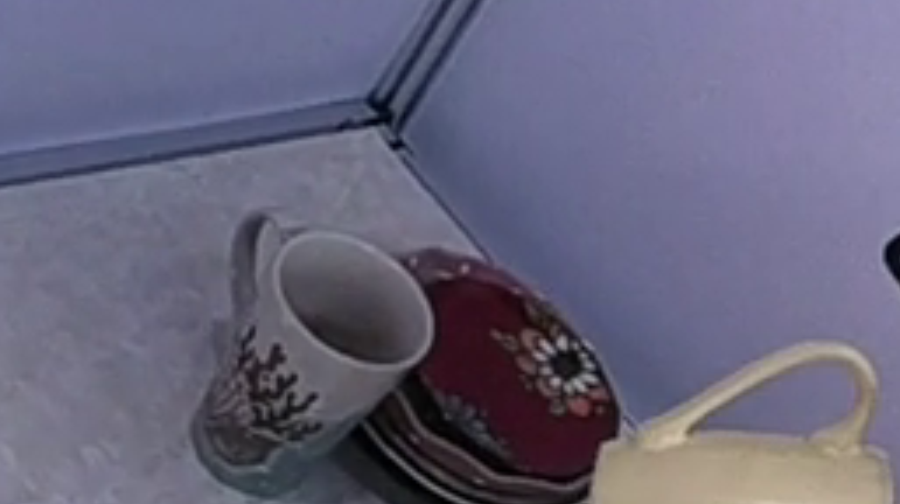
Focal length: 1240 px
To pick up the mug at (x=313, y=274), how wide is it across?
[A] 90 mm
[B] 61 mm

A

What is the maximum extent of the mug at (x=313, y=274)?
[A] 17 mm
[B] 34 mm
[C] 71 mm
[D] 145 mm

D

